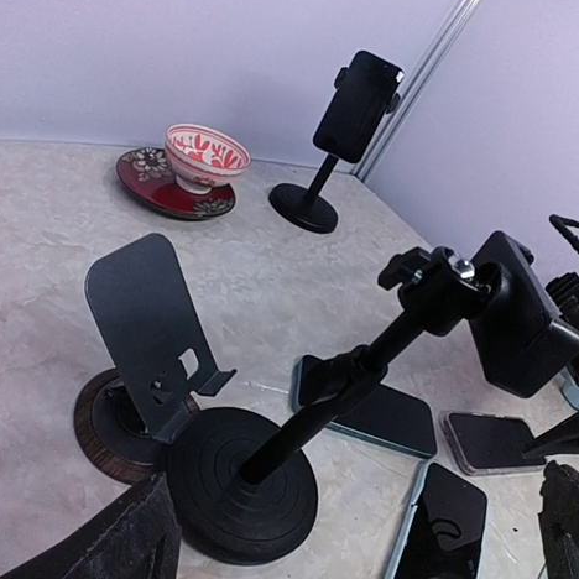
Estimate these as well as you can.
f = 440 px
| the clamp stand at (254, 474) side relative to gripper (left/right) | left |
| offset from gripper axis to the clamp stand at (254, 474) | left 0.061 m and down 0.126 m |
